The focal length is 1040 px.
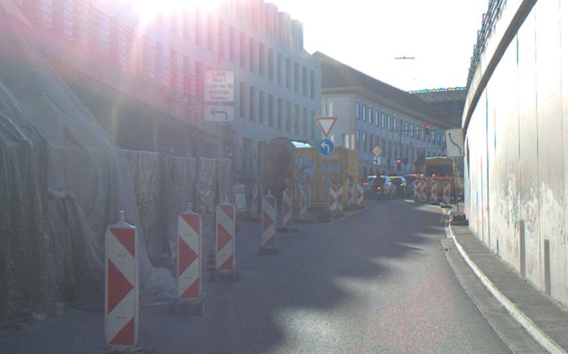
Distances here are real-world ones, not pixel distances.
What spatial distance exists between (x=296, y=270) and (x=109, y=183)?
4083 mm

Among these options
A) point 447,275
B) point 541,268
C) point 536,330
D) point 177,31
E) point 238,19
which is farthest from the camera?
point 238,19

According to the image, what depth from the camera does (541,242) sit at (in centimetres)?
1450

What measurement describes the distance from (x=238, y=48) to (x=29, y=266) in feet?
226

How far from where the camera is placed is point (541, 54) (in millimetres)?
14296

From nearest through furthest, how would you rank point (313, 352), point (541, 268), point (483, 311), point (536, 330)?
point (313, 352) → point (536, 330) → point (483, 311) → point (541, 268)

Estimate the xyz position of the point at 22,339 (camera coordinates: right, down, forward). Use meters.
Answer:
(-2.66, 1.58, 10.82)

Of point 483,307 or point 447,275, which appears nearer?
point 483,307

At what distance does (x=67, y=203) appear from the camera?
1394 centimetres

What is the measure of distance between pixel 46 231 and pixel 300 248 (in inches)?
467

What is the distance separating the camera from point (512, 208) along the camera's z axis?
17.8 m

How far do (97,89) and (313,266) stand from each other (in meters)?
7.37

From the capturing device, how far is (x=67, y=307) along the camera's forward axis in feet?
42.9

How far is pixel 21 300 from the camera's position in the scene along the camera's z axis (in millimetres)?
11856

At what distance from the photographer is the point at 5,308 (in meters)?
11.1

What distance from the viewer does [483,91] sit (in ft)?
79.2

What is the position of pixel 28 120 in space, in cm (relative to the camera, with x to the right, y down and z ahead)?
(-310, -65, 1292)

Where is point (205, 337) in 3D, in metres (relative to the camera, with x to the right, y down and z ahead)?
(-0.81, 1.59, 10.90)

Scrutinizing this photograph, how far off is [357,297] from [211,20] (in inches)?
2428

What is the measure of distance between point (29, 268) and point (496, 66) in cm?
1149

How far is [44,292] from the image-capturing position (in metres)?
12.2

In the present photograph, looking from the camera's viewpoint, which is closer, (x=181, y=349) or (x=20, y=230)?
(x=181, y=349)

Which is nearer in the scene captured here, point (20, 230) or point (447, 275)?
point (20, 230)
